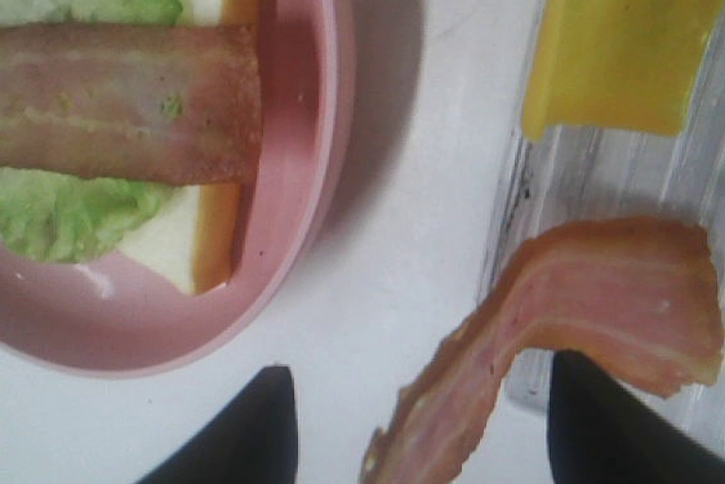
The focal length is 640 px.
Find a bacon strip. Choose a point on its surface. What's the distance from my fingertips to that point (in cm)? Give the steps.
Where the fingertips would meet: pixel (411, 405), depth ≈ 12.0 cm
Bacon strip: pixel (102, 100), depth ≈ 18.6 cm
Ahead = object depth − fingertip depth = 18.6 − 12.0 = 6.6 cm
Right of the fingertips ≈ -8.8 cm
Down from the fingertips ≈ -7.1 cm
Straight-line distance = √(ahead² + right² + down²) = √(6.6² + (-8.8)² + (-7.1)²) = 13.1 cm
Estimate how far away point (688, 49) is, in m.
0.163
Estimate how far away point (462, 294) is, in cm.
20.3
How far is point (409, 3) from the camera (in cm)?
18.4
